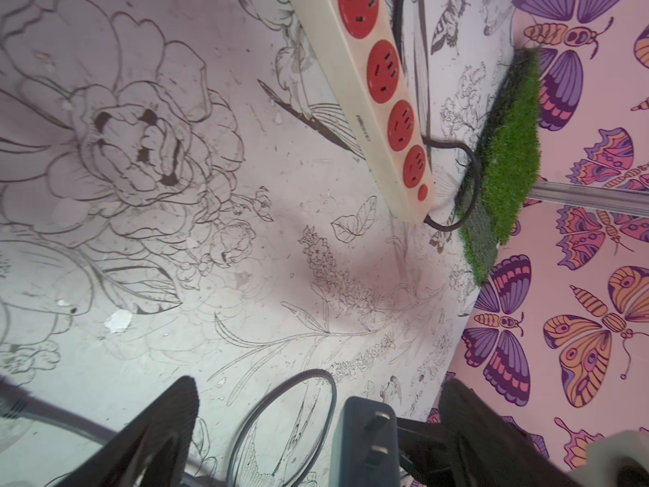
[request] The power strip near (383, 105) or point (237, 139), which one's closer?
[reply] Point (237, 139).
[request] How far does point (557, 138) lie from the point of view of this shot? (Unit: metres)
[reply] Roughly 0.588 metres.
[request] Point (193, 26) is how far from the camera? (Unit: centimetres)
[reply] Roughly 13.3 centimetres.
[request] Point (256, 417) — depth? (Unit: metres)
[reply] Roughly 0.239 metres.
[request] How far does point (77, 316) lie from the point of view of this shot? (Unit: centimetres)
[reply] Roughly 13.1 centimetres.
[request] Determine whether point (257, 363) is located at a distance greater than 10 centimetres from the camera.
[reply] Yes.
